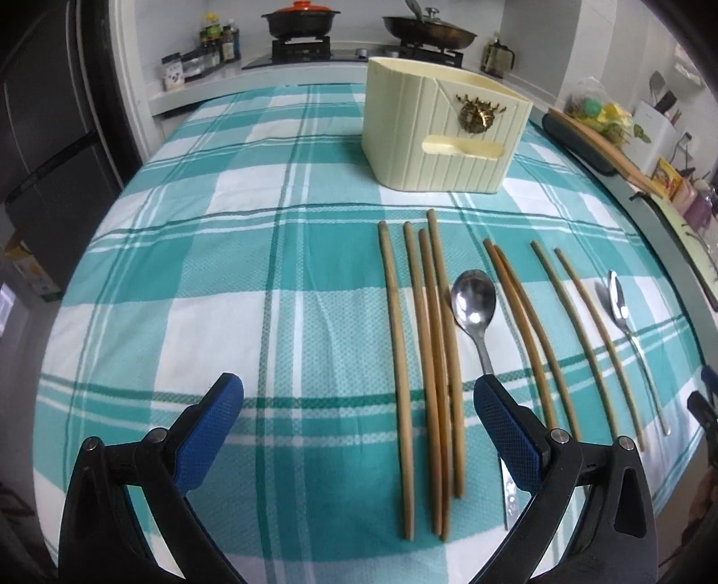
- hey which is further back, pixel (463, 263) or pixel (196, 367)
Tell me briefly.
- Pixel (463, 263) is the farther one.
- Is pixel (389, 86) nearer the camera than pixel (213, 419), or is it the reverse? Tell me briefly.
- Pixel (213, 419) is nearer.
- Check whether the distance from the camera to pixel (272, 271) exceeds 160 mm. Answer yes or no.
- Yes
- How much greater is the camera distance to pixel (373, 67) than to pixel (212, 372)? (Unit: mm) Tell me briefly.
- Pixel (373, 67) is farther by 58 mm.
- Compute the norm of the vector from pixel (212, 372) to pixel (272, 271). (Unit: mm) Tell me briefly.
- Around 86 mm.
